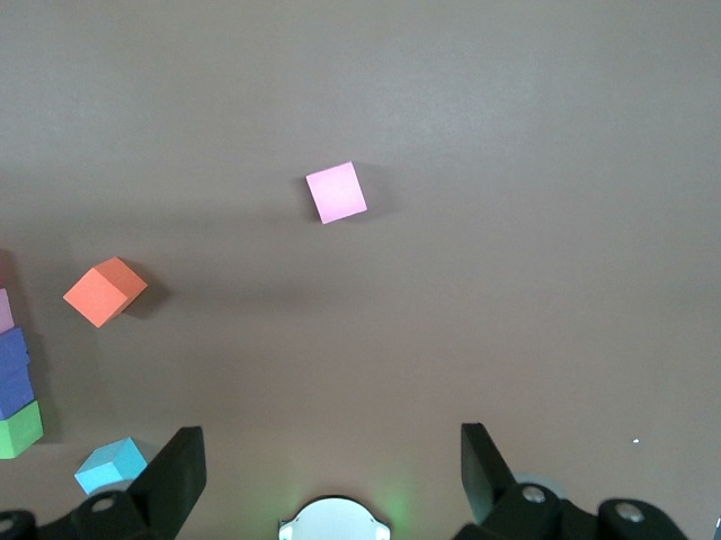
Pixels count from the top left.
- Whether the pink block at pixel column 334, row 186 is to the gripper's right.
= Nope.
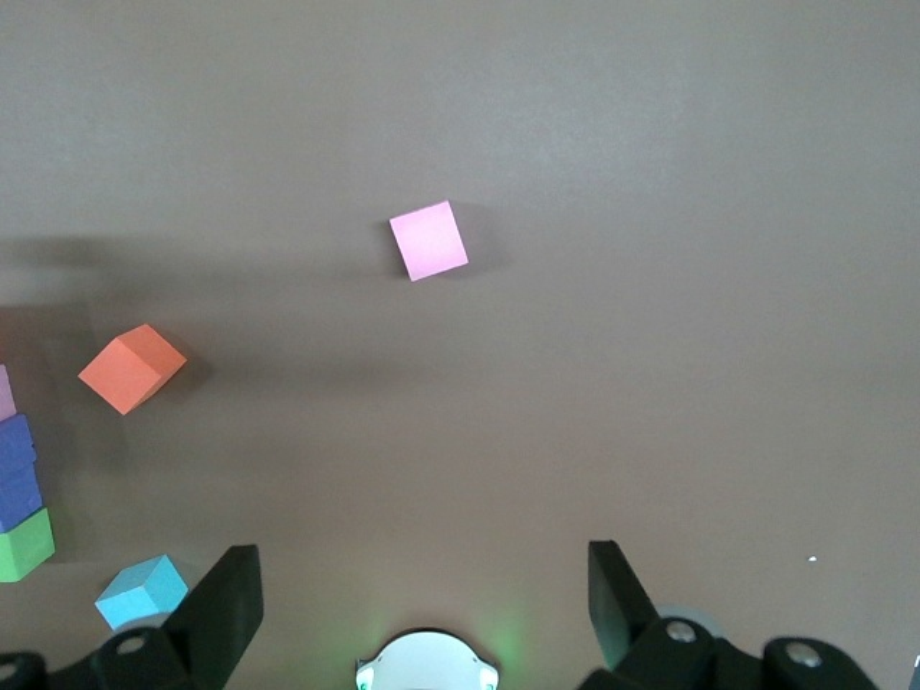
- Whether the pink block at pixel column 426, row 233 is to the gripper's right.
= Nope.
